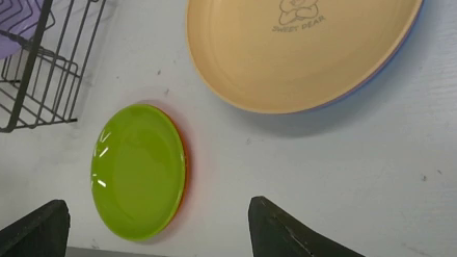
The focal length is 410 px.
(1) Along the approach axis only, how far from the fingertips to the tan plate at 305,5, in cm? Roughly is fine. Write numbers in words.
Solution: Twenty-three centimetres.
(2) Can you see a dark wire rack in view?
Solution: Yes, at the upper left.
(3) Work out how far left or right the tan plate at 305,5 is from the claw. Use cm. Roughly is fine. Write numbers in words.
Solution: Right: twelve centimetres.
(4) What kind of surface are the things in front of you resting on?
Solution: They're on a plain, whitish tabletop with a few small marks.
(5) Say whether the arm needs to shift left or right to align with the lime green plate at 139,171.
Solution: Left.
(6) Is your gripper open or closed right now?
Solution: It's open.
